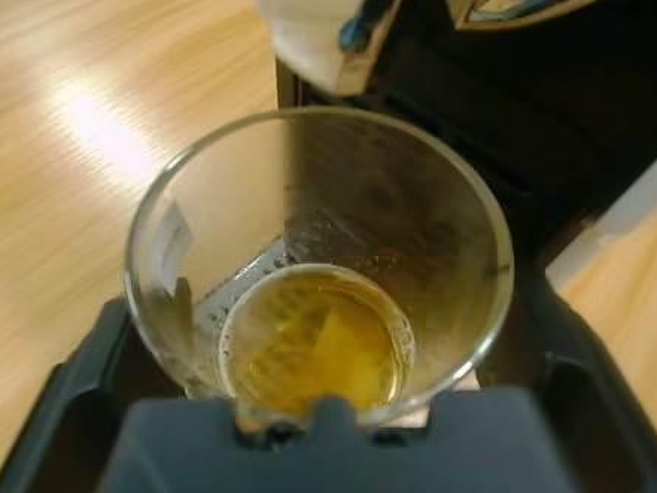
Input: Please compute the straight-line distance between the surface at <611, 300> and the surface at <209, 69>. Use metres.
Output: 0.252
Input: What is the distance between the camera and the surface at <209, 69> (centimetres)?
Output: 27.9
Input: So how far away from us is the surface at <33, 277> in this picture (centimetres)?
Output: 19.2
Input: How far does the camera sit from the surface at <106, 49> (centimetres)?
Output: 28.2
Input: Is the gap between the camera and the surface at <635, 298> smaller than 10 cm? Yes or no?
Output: no
